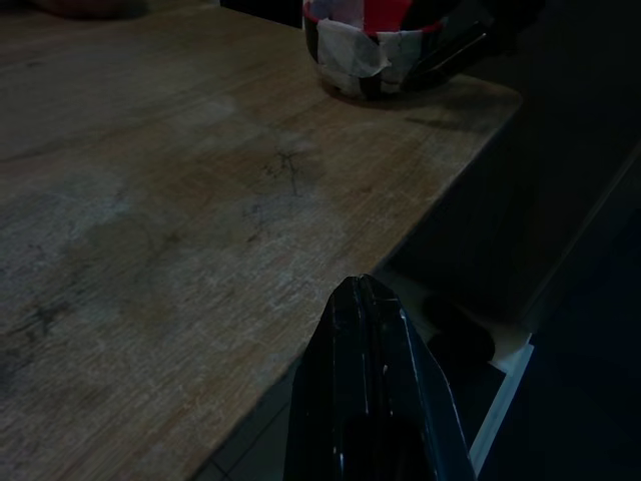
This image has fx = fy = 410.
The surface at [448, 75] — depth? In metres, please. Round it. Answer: Around 0.33 metres.
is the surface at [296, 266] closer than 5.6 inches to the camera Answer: no
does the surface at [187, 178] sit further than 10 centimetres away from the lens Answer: yes
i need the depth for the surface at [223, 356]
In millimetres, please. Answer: Approximately 167 millimetres.
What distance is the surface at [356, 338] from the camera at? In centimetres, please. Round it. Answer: Its depth is about 8 centimetres.
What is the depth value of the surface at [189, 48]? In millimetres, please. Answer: It's roughly 436 millimetres from the lens.
